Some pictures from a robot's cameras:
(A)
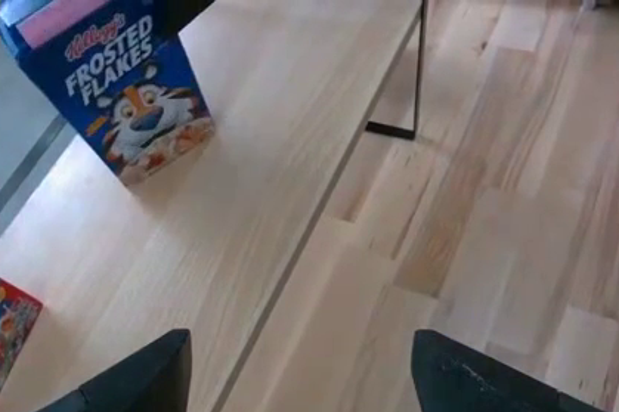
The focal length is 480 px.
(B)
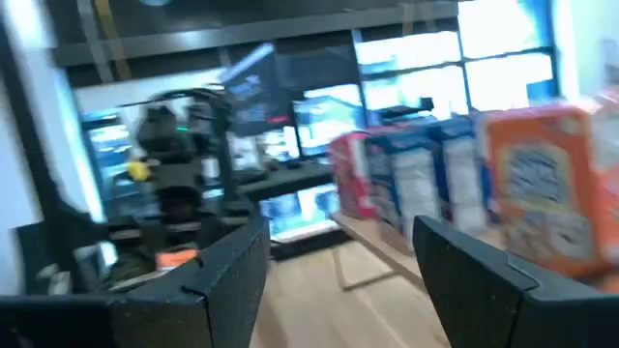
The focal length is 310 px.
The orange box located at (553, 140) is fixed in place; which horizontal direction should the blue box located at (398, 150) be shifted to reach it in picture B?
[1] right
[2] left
1
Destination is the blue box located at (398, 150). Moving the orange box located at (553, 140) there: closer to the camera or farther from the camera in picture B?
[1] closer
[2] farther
2
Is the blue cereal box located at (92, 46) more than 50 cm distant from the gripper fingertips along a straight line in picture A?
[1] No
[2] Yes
1
